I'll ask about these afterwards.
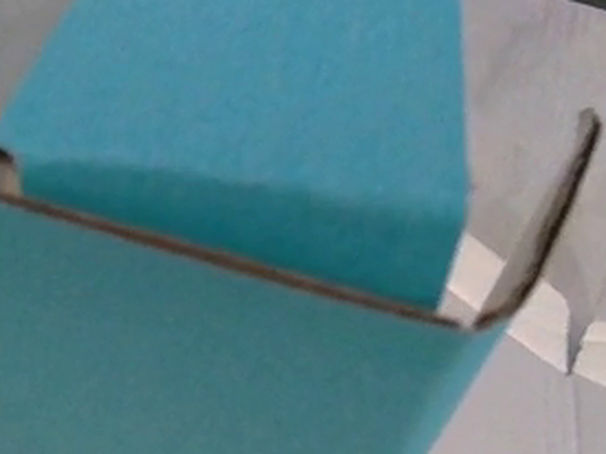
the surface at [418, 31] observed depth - 6.5 cm
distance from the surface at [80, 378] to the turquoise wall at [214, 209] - 1.7 cm
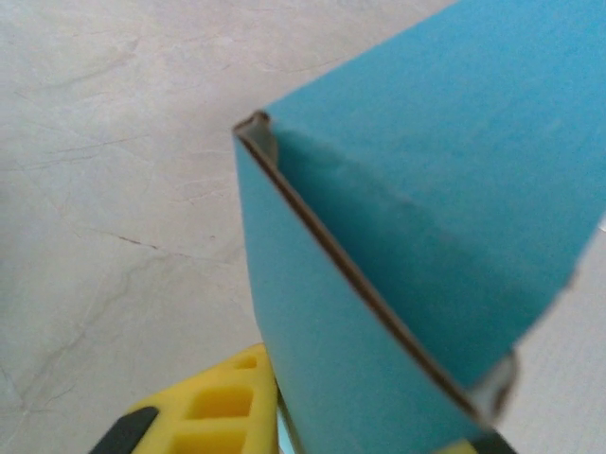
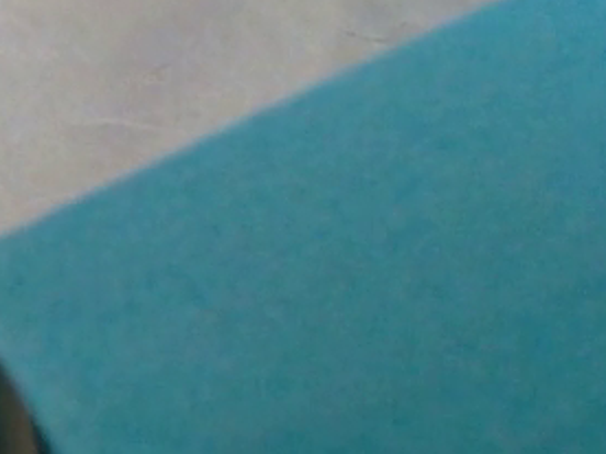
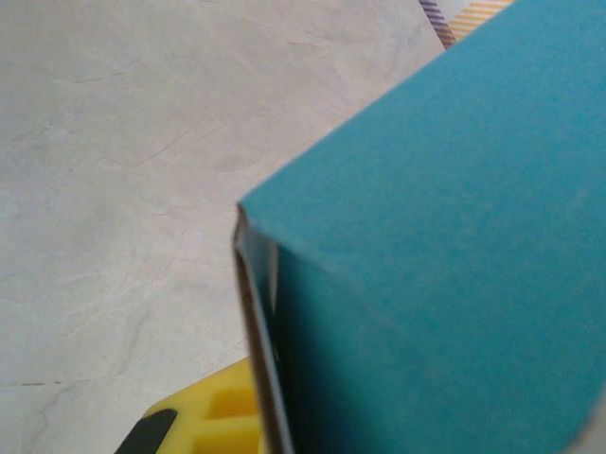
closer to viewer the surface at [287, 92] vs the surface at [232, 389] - the surface at [232, 389]
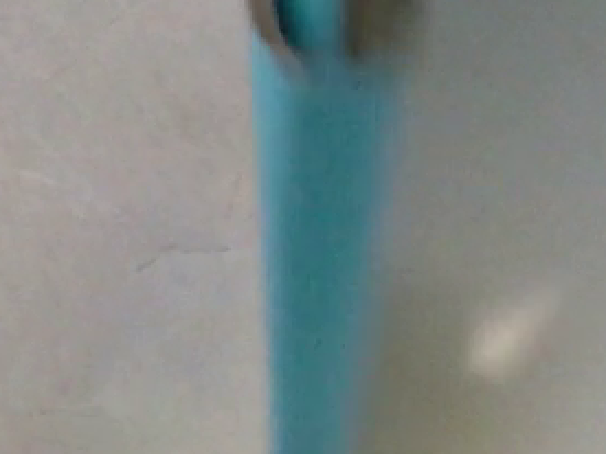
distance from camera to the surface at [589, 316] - 15.6 cm
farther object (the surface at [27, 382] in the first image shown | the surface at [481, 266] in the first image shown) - the surface at [481, 266] in the first image shown
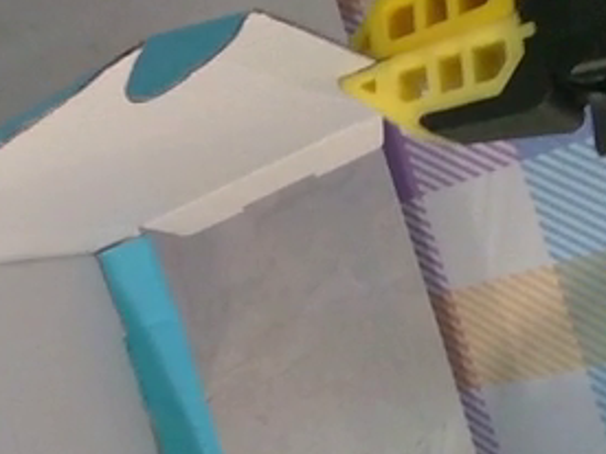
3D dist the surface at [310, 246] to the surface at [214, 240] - 10.5 cm
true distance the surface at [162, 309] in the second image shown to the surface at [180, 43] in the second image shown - 17.3 cm
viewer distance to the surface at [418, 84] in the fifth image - 15.0 cm
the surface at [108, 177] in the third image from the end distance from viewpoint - 24.9 cm
